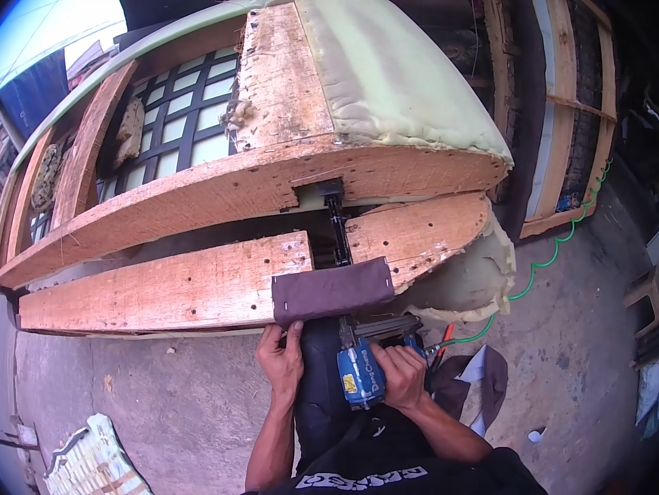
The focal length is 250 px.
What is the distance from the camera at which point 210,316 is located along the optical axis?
34.1 centimetres

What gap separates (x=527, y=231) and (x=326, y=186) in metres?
1.04

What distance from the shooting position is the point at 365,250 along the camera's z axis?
362mm

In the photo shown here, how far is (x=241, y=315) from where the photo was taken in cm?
34.1

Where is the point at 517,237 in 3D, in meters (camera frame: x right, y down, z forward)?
(0.817, -0.047, 0.873)

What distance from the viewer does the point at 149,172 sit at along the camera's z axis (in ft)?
1.25

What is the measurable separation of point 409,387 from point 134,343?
1.12 meters

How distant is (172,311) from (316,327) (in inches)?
9.65

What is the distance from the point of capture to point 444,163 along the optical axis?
28.5 centimetres

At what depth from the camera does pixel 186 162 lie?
37.9 centimetres

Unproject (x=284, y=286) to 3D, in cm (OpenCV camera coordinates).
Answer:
(-6.3, 5.6, 35.3)

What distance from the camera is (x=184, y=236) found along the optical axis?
100.3 cm

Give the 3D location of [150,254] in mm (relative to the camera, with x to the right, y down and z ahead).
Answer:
(-926, 31, 1070)

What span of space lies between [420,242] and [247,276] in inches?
10.40

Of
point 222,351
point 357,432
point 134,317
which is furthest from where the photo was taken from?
point 222,351

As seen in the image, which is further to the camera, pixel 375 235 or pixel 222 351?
pixel 222 351

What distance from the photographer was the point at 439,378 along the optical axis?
66.5 cm

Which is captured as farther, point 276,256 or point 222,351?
point 222,351

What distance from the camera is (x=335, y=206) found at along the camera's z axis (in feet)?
1.05

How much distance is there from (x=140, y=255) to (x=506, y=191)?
185.2 cm

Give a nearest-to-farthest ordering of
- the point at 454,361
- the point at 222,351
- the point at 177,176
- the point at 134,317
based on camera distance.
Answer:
the point at 177,176 → the point at 134,317 → the point at 454,361 → the point at 222,351

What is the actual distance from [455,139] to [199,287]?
0.41 metres

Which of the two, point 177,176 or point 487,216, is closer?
point 177,176
